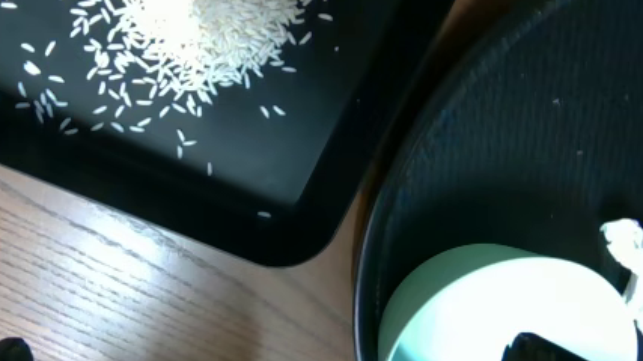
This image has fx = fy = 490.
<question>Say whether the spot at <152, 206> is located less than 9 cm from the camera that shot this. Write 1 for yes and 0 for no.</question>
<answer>0</answer>
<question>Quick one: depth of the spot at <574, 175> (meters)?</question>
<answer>approx. 0.262 m</answer>
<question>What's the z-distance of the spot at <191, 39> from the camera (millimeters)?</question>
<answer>approx. 211 mm</answer>
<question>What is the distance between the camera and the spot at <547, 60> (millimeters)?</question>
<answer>approx. 242 mm</answer>
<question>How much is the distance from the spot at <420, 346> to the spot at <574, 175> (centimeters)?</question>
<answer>approx. 11.8 cm</answer>
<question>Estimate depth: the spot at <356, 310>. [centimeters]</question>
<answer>approx. 24.1 cm</answer>
